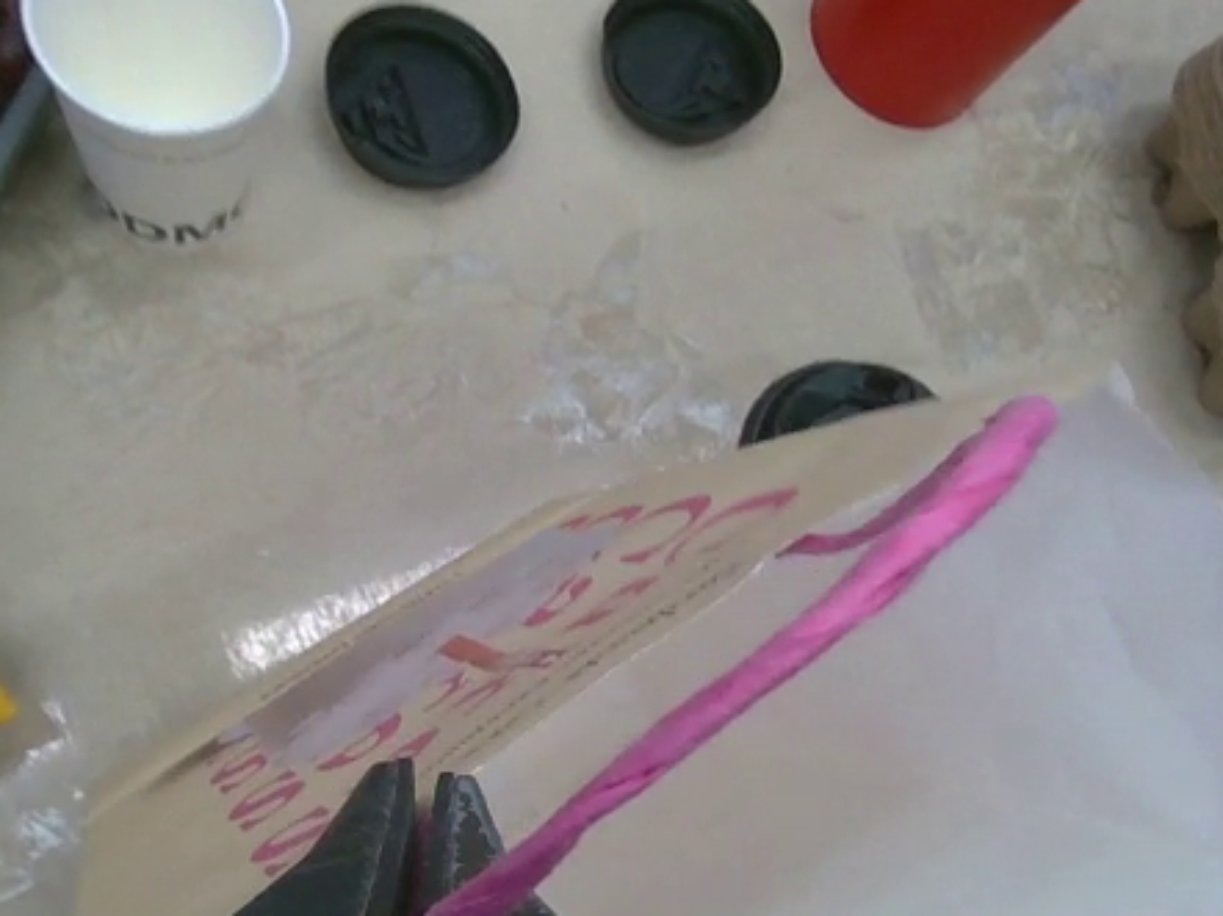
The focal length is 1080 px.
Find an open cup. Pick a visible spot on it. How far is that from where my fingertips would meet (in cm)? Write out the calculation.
Where the fingertips would meet: pixel (422, 782), depth ≈ 14.8 cm
Open cup: pixel (153, 42), depth ≈ 37.3 cm
Forward = object depth − fingertip depth = 37.3 − 14.8 = 22.5 cm
Right of the fingertips ≈ -10.7 cm
Down from the fingertips ≈ -22.0 cm
Total distance = √(forward² + right² + down²) = √(22.5² + (-10.7)² + (-22.0)²) = 33.2 cm
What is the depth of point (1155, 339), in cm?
59.3
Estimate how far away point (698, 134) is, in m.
0.53
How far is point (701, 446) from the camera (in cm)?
51.2
